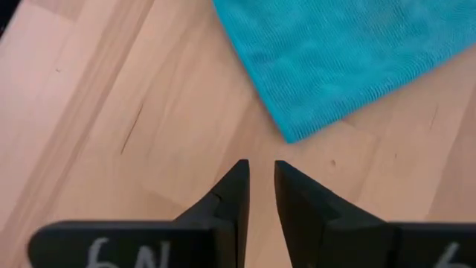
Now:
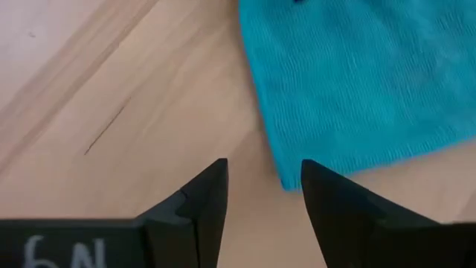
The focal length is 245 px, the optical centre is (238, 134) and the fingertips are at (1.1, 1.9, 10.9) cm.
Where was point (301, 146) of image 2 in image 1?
[295, 103]
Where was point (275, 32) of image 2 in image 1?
[250, 11]
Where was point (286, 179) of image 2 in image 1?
[287, 133]
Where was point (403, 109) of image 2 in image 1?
[379, 47]
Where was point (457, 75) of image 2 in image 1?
[425, 3]
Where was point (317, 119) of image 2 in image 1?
[303, 77]
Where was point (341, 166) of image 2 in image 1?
[334, 113]
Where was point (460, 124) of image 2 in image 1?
[435, 48]
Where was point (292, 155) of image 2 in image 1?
[288, 113]
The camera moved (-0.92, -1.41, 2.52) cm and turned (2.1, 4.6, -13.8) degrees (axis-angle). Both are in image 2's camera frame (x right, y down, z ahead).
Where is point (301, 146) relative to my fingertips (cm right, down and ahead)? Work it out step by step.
Match in image 1: (295, 103)
Lens distortion: small
Without the rotation = (295, 103) rotated by (-2.1, -4.6, 13.8) degrees = (279, 124)
Disparity in x = 279 - 301 = -22 px
Pixels from centre = 279 - 238 = 41 px
Depth = (focal length * move right - pixels from centre * move ahead) / disparity = (245 * (-0.92) - 41 * 2.52) / (-22) = (-225.4 - 103.32) / (-22) = -328.72 / (-22) = 14.9 cm
Right of the camera = (x - centre x) * depth / focal length = (301 - 238) * 14.9 / 245 = 3.8 cm
Down from the camera = (y - centre y) * depth / focal length = (146 - 134) * 14.9 / 245 = 0.7 cm
Offset = (right, down, depth) - fingertips = (3.8, 0.7, 14.9) - (1.1, 1.9, 10.9) = (2.7, -1.2, 4.0) cm
Between the fingers? no
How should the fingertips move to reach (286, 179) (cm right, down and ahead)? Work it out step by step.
Match in image 1: (287, 133)
Lens distortion: small
Without the rotation = (287, 133) rotated by (-2.1, -4.6, 13.8) degrees = (265, 151)
Disparity in y = 151 - 179 = -28 px
Pixels from centre = 151 - 134 = 17 px
Depth = (focal length * move down - pixels from centre * move ahead) / disparity = (245 * (-1.41) - 17 * 2.52) / (-28) = (-345.45 - 42.84) / (-28) = -388.29 / (-28) = 13.9 cm
Right of the camera = (x - centre x) * depth / focal length = (286 - 238) * 13.9 / 245 = 2.7 cm
Down from the camera = (y - centre y) * depth / focal length = (179 - 134) * 13.9 / 245 = 2.6 cm
Offset = (right, down, depth) - fingertips = (2.7, 2.6, 13.9) - (1.1, 1.9, 10.9) = (1.6, 0.7, 3.0) cm
Between the fingers? no
